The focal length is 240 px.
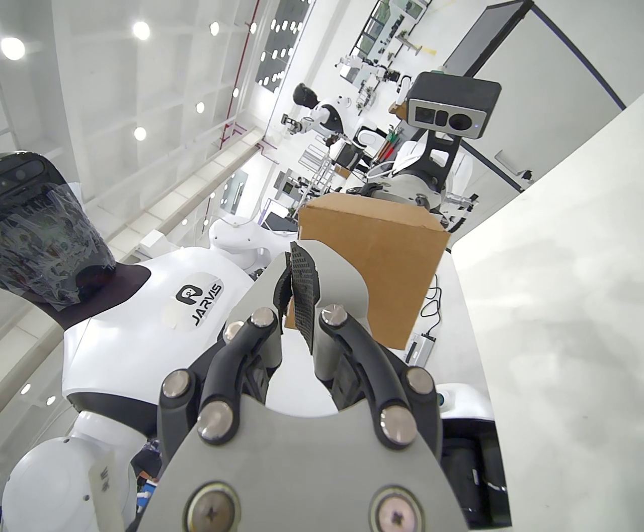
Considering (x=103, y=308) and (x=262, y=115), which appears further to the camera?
(x=262, y=115)

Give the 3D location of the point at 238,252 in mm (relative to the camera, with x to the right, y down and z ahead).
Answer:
(-178, -7, 558)

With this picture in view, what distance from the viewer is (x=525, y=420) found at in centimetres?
35.3

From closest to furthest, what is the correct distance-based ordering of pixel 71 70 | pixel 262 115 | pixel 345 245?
pixel 345 245 < pixel 71 70 < pixel 262 115

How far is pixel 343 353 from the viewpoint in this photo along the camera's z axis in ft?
0.253

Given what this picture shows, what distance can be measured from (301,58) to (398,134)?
263.85 inches

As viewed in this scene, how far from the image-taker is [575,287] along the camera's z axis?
1.245ft

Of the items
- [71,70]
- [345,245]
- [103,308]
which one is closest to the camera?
[345,245]

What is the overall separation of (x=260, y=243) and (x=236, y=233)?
2.30 inches

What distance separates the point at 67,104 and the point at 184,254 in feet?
14.905

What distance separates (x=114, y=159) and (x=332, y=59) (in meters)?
5.308

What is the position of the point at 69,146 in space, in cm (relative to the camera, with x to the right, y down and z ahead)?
(-359.3, -157.5, 328.9)

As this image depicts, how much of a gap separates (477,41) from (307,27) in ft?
22.450

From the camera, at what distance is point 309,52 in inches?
230.51

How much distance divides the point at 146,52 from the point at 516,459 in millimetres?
5835

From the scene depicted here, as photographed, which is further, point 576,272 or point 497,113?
point 497,113

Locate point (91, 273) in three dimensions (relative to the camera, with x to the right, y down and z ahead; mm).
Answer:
(-344, 29, 357)

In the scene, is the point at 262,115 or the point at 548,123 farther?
the point at 262,115

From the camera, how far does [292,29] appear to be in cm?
568.8

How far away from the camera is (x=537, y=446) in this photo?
12.59 inches

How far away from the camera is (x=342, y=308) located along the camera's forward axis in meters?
0.083

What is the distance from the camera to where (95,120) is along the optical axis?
3471 millimetres
